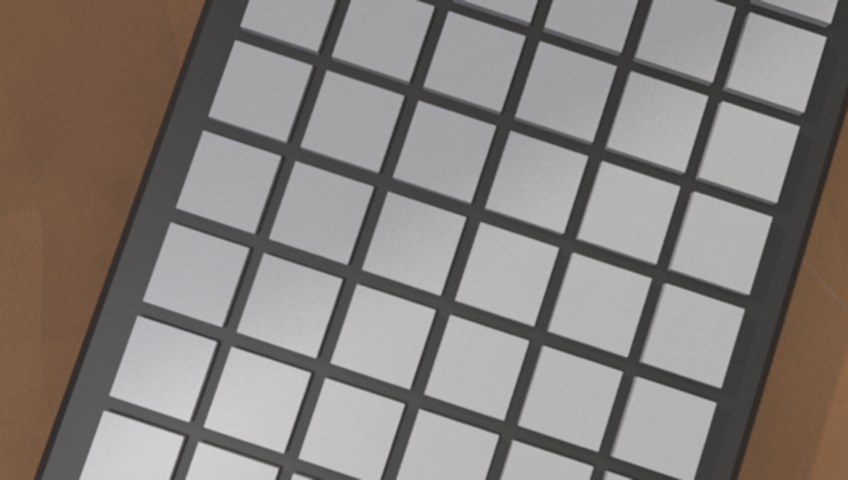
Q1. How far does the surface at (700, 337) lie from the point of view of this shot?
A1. 23.3 cm

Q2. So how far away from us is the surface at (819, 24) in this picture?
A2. 24.2 cm

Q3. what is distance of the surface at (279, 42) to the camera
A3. 24.0 cm

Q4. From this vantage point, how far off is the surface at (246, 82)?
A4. 23.6 cm

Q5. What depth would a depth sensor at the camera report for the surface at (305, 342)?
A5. 23.1 cm

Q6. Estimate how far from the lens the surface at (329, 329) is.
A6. 23.5 cm

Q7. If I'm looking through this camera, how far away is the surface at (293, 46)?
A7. 23.9 cm

